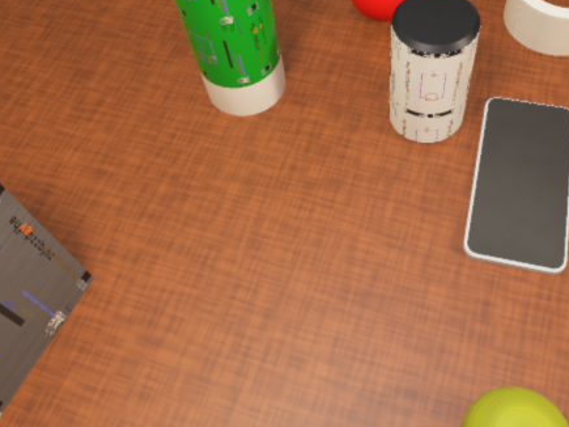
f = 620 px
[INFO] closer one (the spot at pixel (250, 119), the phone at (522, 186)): phone at (522, 186)
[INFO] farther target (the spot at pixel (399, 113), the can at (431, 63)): spot at pixel (399, 113)
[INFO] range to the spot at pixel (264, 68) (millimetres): 539
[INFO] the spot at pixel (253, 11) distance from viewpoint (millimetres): 481
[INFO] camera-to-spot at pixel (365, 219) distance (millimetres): 514
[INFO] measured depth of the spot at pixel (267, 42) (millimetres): 520
